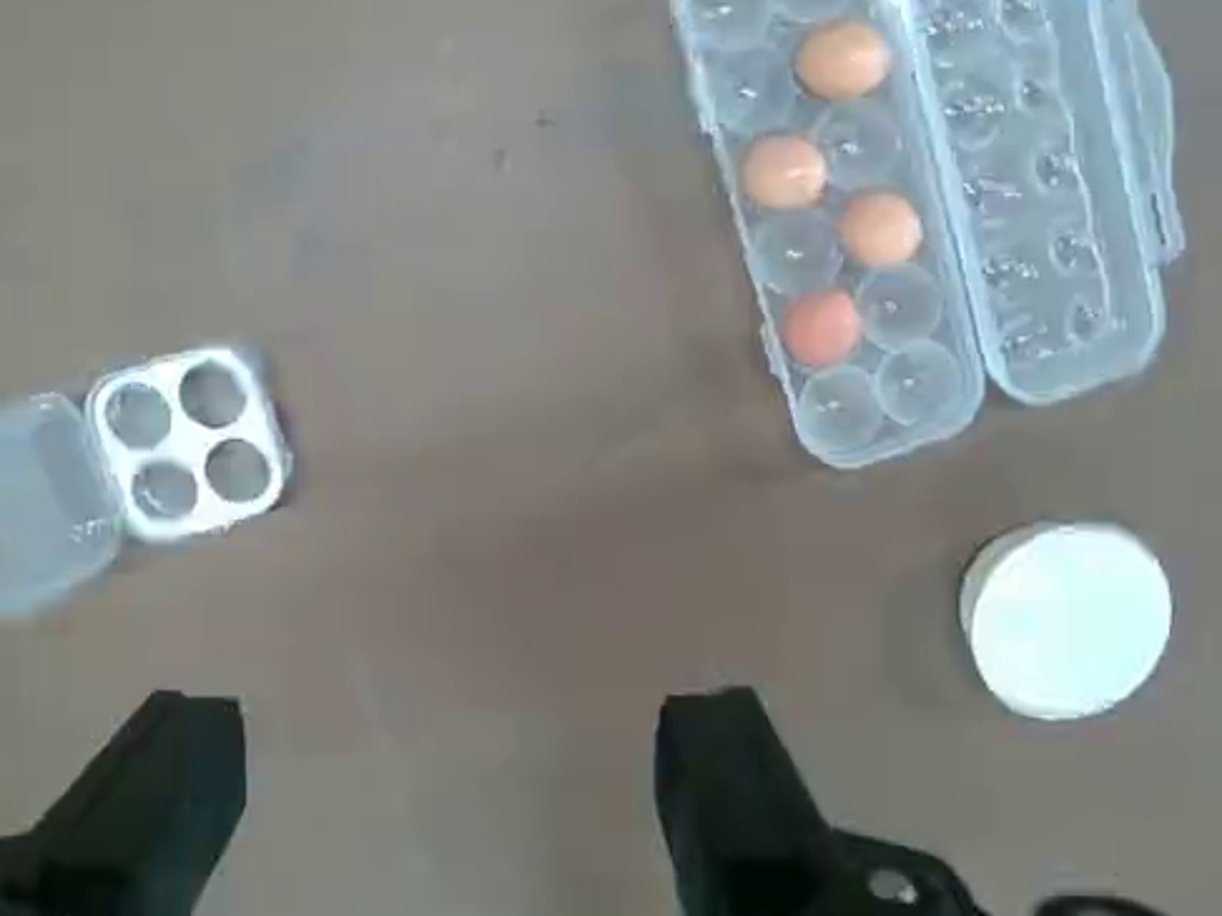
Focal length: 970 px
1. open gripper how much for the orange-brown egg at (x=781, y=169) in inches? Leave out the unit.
1.7
